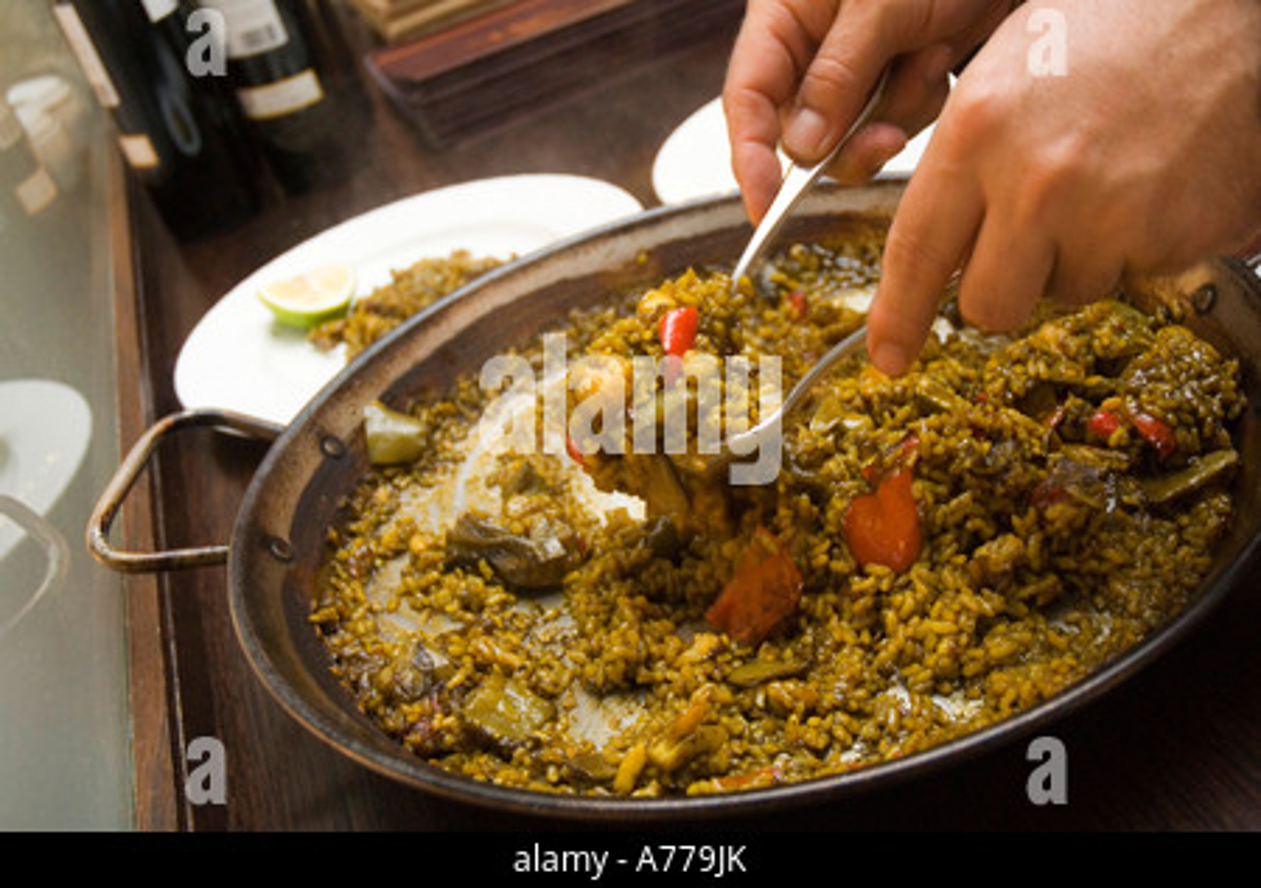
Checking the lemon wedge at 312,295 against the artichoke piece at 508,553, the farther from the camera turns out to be the lemon wedge.
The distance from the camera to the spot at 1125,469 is 486 millimeters.
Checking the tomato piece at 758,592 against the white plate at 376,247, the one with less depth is the tomato piece.
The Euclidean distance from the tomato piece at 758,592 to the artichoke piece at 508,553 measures 107 millimeters.
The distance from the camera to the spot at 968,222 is 398 millimeters.
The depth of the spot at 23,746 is 495 millimeters.
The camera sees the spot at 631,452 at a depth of 492 millimeters.
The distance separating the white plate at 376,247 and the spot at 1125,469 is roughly 449 millimeters.
